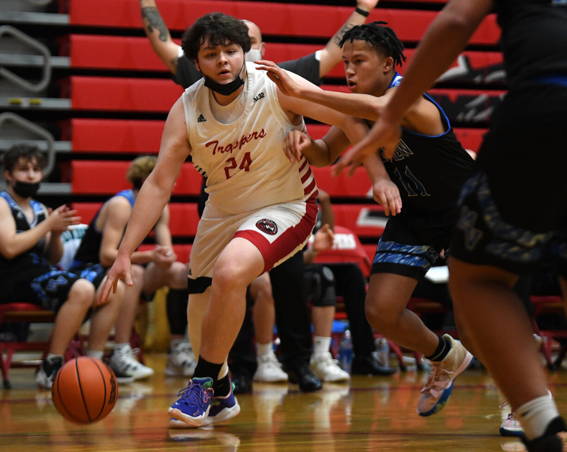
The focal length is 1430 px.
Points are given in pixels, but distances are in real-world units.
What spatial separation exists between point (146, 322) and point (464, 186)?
1024 cm

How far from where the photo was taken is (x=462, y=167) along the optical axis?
6.30 m

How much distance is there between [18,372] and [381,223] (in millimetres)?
5192

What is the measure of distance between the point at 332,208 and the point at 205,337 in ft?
31.4

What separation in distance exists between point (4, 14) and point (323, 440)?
32.4 ft

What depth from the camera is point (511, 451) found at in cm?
529

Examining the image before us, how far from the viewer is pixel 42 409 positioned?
7652 millimetres

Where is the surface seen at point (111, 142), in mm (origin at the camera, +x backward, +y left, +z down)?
(-14945, 1797, -873)

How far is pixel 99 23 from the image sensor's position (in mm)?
15062

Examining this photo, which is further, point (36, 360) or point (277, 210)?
point (36, 360)

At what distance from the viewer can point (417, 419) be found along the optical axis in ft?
22.8

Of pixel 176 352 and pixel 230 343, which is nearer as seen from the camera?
pixel 230 343

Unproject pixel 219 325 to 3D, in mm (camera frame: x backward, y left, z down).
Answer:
(-5852, 260, 406)

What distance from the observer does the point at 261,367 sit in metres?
9.91

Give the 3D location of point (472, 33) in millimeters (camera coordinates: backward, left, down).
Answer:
(-3312, -438, -447)

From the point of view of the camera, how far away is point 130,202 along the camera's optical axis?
10.3 meters

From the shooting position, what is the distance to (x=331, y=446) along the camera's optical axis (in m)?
5.55

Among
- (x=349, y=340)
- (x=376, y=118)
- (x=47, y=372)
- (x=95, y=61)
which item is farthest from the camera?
(x=95, y=61)

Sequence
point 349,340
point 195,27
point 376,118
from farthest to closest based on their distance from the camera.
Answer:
1. point 349,340
2. point 195,27
3. point 376,118

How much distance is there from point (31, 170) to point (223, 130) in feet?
13.0

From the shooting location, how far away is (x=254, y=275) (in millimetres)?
5957

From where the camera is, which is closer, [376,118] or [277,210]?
[376,118]

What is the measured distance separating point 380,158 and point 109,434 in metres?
1.67
